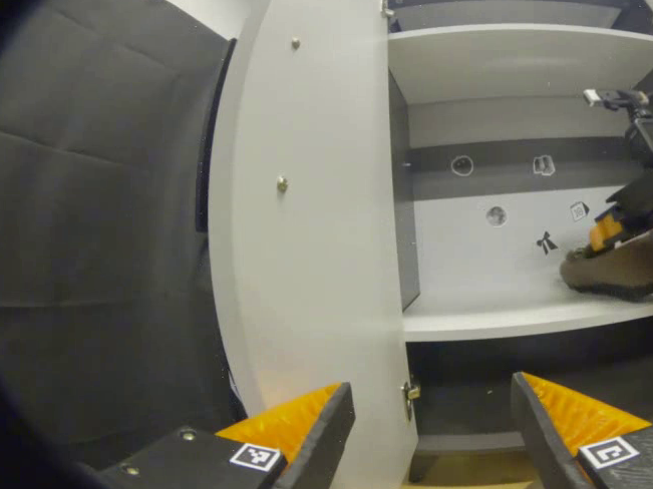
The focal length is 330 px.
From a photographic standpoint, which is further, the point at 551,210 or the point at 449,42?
the point at 551,210

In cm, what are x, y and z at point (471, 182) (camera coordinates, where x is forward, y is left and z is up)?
(53.5, -26.4, 13.0)

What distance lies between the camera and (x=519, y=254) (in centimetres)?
50.9

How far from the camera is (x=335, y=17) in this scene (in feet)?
0.676

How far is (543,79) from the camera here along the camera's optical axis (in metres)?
0.412

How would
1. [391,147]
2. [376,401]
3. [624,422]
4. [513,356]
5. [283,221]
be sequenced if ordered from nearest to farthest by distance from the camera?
[624,422] < [283,221] < [376,401] < [391,147] < [513,356]

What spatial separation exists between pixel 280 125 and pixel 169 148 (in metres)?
0.959

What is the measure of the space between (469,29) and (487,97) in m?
0.225

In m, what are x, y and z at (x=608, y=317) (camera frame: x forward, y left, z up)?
(0.241, -0.296, -0.101)

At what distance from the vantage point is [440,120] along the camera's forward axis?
554mm

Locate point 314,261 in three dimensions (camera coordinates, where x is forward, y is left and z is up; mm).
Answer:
(183, 7, -11)

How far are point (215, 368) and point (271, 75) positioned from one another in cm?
86.8

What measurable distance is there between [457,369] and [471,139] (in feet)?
1.671

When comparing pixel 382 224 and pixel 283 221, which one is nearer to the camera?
pixel 283 221

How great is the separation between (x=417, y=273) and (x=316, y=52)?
48.2 centimetres

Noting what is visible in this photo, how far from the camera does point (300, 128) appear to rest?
172 millimetres

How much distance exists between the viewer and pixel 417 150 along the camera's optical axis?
0.572 m

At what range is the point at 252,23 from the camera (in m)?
0.126

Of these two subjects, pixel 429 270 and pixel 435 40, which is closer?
pixel 435 40

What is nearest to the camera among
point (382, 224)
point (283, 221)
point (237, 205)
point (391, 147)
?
point (237, 205)

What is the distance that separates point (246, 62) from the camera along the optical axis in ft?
0.408

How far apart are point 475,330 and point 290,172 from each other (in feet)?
0.882

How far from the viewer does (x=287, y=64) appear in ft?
0.503
